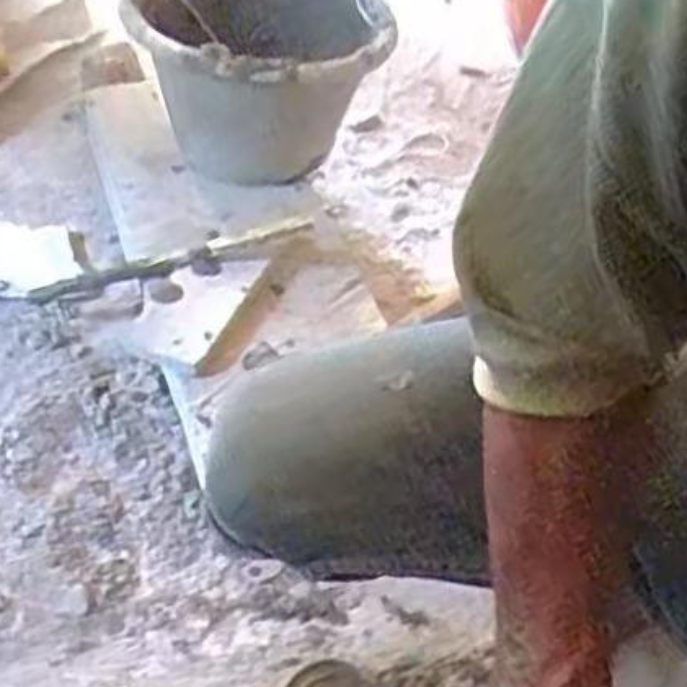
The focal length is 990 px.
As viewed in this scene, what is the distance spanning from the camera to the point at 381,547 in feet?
1.771

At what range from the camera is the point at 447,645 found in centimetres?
76.2

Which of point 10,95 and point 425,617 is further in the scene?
point 10,95

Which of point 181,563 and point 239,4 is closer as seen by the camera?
point 181,563

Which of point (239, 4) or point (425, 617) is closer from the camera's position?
point (425, 617)

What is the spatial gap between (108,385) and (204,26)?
1.212 ft

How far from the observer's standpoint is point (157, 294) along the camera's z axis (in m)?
0.886

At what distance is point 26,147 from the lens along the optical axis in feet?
3.725

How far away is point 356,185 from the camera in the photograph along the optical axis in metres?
1.198

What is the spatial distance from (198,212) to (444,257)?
10.86 inches

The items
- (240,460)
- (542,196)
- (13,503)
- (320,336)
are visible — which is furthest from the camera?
(320,336)

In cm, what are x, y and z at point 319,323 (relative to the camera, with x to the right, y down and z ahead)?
(-2.3, -1.8, 91.1)

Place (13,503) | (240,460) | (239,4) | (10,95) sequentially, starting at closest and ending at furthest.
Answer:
(240,460)
(13,503)
(239,4)
(10,95)

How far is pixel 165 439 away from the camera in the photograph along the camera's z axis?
855mm

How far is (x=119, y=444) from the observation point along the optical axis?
0.856 metres

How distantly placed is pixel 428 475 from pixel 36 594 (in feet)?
1.264

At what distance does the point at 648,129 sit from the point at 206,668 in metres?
0.555

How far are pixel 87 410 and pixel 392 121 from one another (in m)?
0.637

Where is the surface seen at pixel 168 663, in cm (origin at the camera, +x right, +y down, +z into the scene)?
(-13.2, 24.2, 73.3)

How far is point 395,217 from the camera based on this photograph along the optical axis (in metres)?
1.159

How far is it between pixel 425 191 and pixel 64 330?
47.4cm

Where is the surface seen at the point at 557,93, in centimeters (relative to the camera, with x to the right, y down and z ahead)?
(7.5, -8.8, 35.7)

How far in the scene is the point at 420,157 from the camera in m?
1.264
